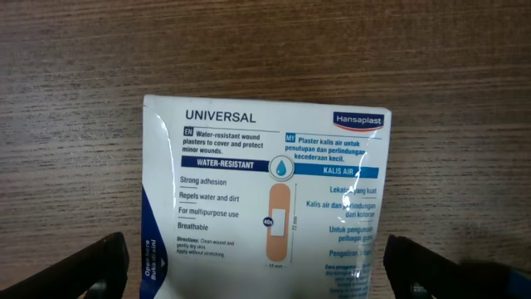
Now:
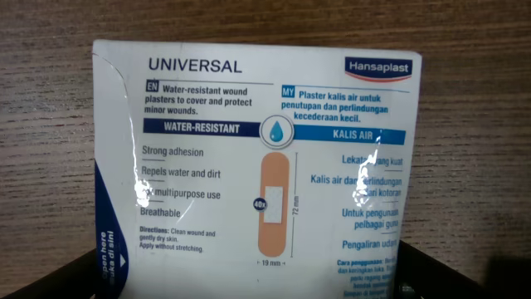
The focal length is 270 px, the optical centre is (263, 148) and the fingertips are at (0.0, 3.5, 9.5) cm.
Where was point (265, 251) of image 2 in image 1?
[271, 257]
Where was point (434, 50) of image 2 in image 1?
[410, 89]
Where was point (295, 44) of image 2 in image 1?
[296, 95]
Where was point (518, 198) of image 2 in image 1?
[482, 211]
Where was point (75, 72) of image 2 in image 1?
[113, 107]
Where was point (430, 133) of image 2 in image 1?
[408, 157]
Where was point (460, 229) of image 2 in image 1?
[434, 237]
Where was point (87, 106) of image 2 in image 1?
[123, 136]
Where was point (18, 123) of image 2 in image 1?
[66, 149]
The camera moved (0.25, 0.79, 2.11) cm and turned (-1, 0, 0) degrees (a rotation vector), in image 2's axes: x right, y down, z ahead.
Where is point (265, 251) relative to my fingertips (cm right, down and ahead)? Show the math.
In image 1: (271, 257)
Lens distortion: small
Corrected for the turn = (271, 257) rotated by (1, 0, 0) degrees = (271, 252)
Parallax in x = 271 − 265 = 6 px, too small to triangulate
Estimated depth ≈ 6.4 cm
Right of the camera = (x − centre x) × depth ÷ focal length = (265 − 263) × 6.4 ÷ 270 = 0.0 cm
Down from the camera = (y − centre y) × depth ÷ focal length = (251 − 148) × 6.4 ÷ 270 = 2.4 cm
From the fingertips = (right, down, depth) − fingertips = (0.0, 2.4, 6.4) − (0.0, 3.5, 9.5) = (0.0, -1.1, -3.1) cm
Between the fingers? no
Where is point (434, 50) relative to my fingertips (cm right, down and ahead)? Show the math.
In image 1: (410, 89)
Lens distortion: small
Corrected for the turn = (410, 89) rotated by (1, 0, 0) degrees = (411, 84)
Parallax in y = 84 − 50 = 34 px
Pixels from centre = 84 − 148 = -64 px
Depth = (focal length × move down − pixels from centre × move ahead) ÷ parallax = (270 × 0.79 − (-64) × 2.11) ÷ 34 = (213.3 − (-135.04)) ÷ 34 = 348.34 ÷ 34 = 10.2 cm
Right of the camera ≈ 6.6 cm
Down from the camera ≈ -3.8 cm
From the fingertips = (right, down, depth) − fingertips = (6.6, -3.8, 10.2) − (0.0, 3.5, 9.5) = (6.6, -7.3, 0.7) cm
Between the fingers? no
